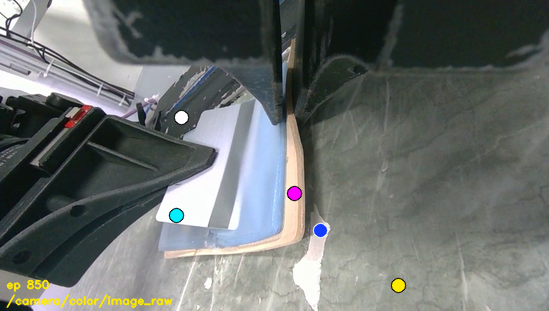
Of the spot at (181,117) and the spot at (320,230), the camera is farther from the spot at (181,117).
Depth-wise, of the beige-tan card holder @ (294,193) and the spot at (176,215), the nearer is the beige-tan card holder @ (294,193).
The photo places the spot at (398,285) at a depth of 8.5 centimetres.
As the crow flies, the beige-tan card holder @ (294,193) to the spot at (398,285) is 5.5 centimetres.
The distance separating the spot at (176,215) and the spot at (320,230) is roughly 8.8 centimetres.
